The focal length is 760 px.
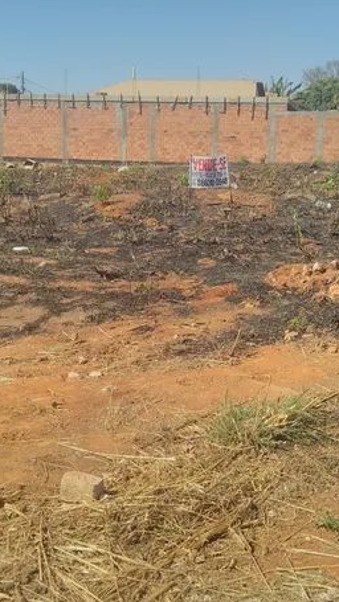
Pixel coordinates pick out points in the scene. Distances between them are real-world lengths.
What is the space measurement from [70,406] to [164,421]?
2.34 ft

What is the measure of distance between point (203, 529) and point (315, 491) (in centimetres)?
65

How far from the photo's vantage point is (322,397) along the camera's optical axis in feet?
14.6

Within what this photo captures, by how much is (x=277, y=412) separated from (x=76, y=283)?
17.7 feet

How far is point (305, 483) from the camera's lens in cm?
355

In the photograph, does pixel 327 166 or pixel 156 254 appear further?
pixel 327 166

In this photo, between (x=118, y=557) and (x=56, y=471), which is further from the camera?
(x=56, y=471)

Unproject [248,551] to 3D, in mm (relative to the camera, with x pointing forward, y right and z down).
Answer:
(3035, 313, 994)

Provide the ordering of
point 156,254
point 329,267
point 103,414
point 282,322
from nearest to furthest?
point 103,414, point 282,322, point 329,267, point 156,254

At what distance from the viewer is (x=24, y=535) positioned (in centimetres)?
311

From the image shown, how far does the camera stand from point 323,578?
2.83m

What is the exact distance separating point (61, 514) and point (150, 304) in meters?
4.69

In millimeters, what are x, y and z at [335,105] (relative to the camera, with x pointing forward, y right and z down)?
(44739, 9795, -11560)

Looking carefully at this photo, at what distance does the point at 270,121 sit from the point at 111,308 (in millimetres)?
21957

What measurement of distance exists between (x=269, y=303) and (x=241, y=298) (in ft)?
1.62

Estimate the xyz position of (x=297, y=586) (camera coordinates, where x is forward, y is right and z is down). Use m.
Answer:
(2.78, 0.46, 1.04)

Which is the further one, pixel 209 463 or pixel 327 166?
pixel 327 166

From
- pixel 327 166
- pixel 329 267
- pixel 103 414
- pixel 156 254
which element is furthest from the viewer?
pixel 327 166

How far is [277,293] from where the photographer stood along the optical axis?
25.8 feet

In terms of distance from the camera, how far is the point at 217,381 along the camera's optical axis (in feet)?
16.4

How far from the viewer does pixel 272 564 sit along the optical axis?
2954 millimetres

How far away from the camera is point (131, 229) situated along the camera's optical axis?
12.8m

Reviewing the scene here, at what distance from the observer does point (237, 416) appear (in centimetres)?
399
